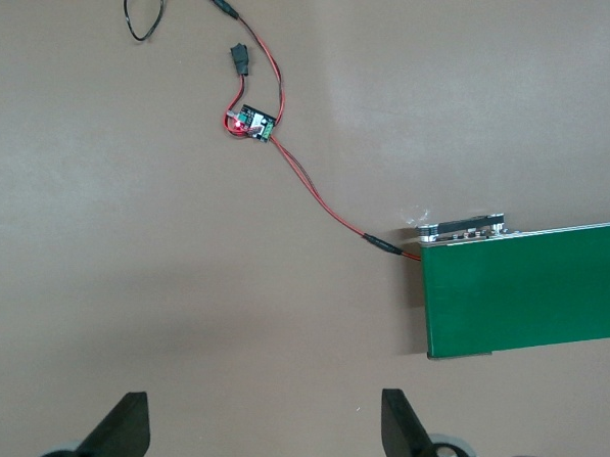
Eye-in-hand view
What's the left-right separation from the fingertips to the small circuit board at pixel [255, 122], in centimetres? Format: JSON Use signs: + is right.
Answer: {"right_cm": -4.0}
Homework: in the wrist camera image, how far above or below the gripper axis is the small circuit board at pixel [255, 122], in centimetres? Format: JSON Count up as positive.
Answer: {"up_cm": 20.1}
